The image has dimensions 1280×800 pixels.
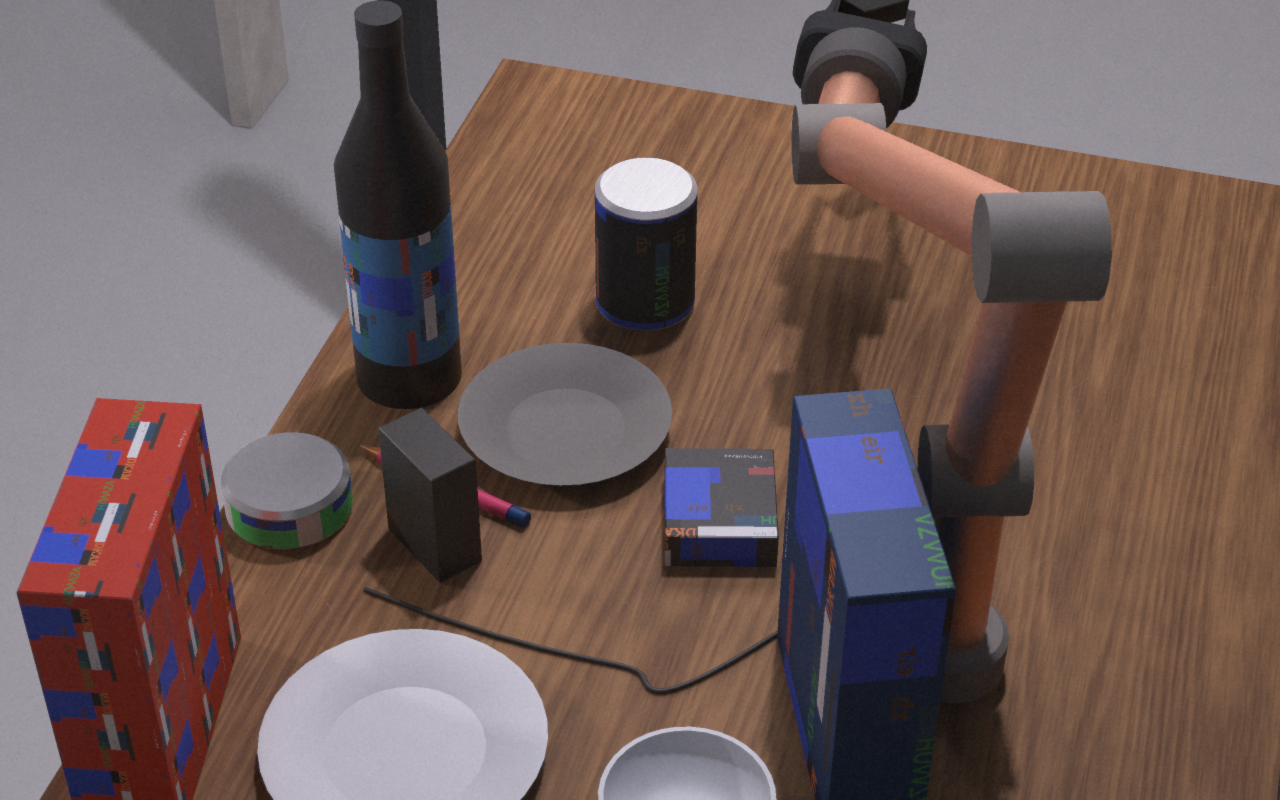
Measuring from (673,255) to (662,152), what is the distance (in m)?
0.239

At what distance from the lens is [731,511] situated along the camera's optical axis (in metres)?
1.435

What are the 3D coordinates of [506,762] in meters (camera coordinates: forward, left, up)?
(1.299, 0.079, -0.215)

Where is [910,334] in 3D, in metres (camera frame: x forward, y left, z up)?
(1.618, -0.200, 0.048)

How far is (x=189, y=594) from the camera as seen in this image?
1.255 m

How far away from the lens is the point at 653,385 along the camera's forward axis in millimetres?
1546

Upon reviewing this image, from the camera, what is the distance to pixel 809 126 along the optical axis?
1.451 m

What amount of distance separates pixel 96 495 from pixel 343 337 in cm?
43.3

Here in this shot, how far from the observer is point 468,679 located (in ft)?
4.427

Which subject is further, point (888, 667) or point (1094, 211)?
point (888, 667)

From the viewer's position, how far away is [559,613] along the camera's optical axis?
4.609 ft

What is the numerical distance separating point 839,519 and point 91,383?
6.475ft

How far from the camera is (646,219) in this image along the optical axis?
1546mm

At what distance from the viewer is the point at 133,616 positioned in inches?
45.24

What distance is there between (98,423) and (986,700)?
22.04 inches

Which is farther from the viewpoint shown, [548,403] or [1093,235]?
[548,403]

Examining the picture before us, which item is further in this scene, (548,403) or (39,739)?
(39,739)
